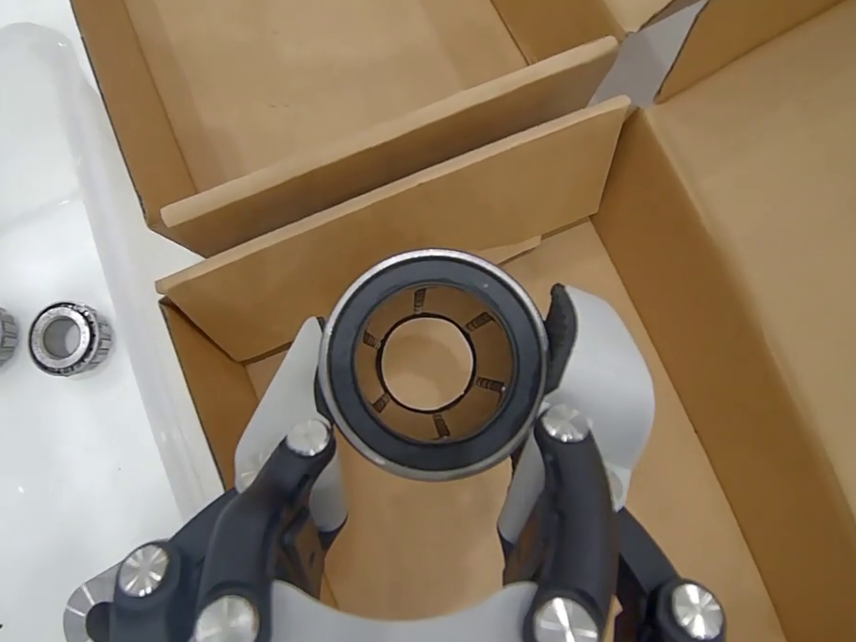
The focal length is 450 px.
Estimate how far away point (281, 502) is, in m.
0.077
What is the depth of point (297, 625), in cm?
5.9
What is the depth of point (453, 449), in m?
0.102
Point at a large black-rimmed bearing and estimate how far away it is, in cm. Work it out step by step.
Position in the image: (467, 435)
Edge pixels: (414, 478), (452, 250)
Span in the image = sqrt((452 - 414)^2 + (478 - 250)^2) = 231 px
Real span: about 5.2 cm
Depth = focal length * real span / span in the image = 450 * 5.2 / 231 = 10.1 cm
